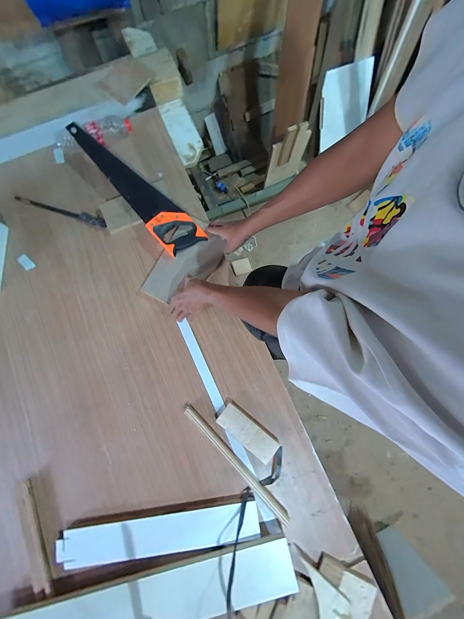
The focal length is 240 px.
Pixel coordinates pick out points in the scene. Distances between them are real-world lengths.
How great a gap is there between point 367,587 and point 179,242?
94.5 centimetres

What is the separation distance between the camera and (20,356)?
2.117 feet

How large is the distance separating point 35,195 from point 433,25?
3.471 feet

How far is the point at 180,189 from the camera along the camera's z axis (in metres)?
0.709

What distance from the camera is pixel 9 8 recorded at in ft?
2.056

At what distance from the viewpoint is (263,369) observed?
0.637 metres

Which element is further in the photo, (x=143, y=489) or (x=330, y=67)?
(x=330, y=67)

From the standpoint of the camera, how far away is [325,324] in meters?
0.231

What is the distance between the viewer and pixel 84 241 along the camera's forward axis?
0.705m

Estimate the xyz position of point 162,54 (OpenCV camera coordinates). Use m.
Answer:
(-0.213, -0.781, 0.723)

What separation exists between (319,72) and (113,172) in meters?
1.266

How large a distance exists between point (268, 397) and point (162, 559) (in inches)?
17.01

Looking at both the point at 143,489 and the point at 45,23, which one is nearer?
the point at 143,489

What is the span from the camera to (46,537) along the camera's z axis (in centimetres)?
56.0

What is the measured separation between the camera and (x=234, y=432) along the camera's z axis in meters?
0.597

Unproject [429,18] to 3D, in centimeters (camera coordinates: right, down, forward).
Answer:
(83.4, -123.2, 99.8)

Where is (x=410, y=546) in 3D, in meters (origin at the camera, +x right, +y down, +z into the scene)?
(0.832, 1.105, 1.101)

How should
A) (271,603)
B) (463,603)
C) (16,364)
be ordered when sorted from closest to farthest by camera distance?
(271,603) → (16,364) → (463,603)

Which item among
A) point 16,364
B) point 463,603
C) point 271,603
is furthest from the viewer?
point 463,603

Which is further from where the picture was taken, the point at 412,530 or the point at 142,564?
the point at 412,530

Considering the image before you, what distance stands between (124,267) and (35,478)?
58.2cm

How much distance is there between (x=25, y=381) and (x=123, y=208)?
0.549 meters

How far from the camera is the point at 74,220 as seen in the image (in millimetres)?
703
